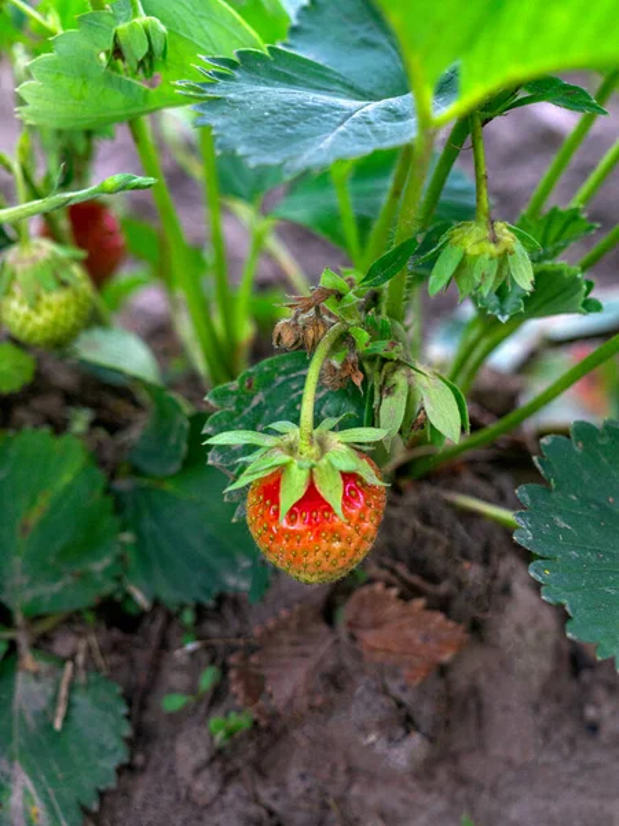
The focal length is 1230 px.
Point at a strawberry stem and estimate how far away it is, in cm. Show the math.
Pixel: (312, 387)
Endpoints: (301, 454), (340, 321)
Size in pixels = √((340 - 301)² + (454 - 321)²) = 139 px
Physical size ≈ 2.7 cm
Depth = focal length · physical size / size in pixels = 1230 · 2.7 / 139 = 23.9 cm
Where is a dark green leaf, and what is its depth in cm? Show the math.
Pixel: (365, 197)
Endpoints: (275, 207), (473, 189)
Size in pixels = √((473 - 275)² + (207 - 189)²) = 199 px
Physical size ≈ 6.0 cm
Depth = focal length · physical size / size in pixels = 1230 · 6.0 / 199 = 37.1 cm
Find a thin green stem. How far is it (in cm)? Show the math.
Pixel: (179, 253)
Endpoints: (138, 119), (218, 383)
Size in pixels = √((218 - 138)² + (383 - 119)²) = 276 px
Physical size ≈ 7.6 cm
Depth = focal length · physical size / size in pixels = 1230 · 7.6 / 276 = 33.9 cm
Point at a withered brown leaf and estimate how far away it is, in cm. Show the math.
Pixel: (402, 631)
Endpoints: (347, 605), (453, 655)
Size in pixels = √((453 - 347)² + (655 - 605)²) = 117 px
Physical size ≈ 2.8 cm
Depth = focal length · physical size / size in pixels = 1230 · 2.8 / 117 = 29.4 cm
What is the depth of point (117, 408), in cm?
38.6
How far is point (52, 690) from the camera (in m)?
0.305
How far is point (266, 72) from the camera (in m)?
0.250
